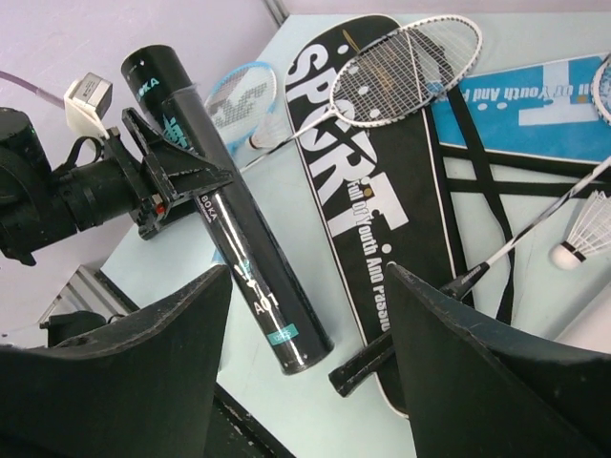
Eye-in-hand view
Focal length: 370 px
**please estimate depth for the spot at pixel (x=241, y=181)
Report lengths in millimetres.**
407 millimetres

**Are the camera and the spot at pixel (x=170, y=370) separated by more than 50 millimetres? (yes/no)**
yes

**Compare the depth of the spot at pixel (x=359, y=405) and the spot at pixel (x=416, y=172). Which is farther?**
the spot at pixel (x=416, y=172)

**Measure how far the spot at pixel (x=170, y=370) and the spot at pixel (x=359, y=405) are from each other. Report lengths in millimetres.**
372 millimetres

